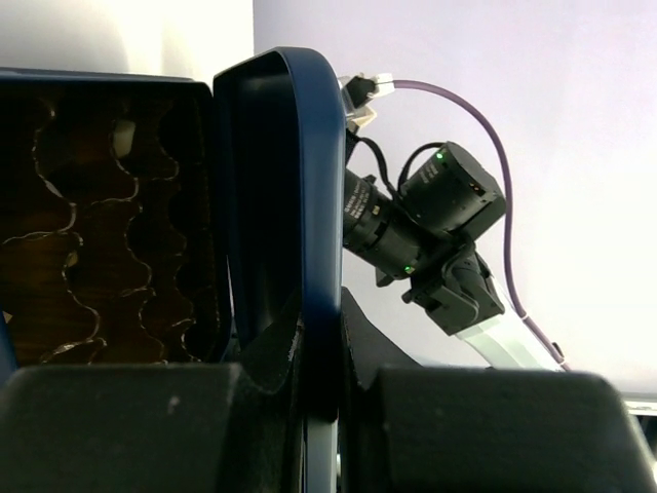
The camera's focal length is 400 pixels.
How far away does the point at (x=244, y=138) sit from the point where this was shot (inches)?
approx. 7.7 inches

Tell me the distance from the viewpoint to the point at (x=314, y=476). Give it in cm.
approx. 11.5 centimetres

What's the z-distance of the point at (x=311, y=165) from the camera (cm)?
approx. 10.0 centimetres

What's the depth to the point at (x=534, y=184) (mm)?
approx. 697 millimetres

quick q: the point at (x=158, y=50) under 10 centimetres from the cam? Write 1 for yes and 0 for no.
0

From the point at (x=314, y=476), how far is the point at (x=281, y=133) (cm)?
approx. 13.0 centimetres

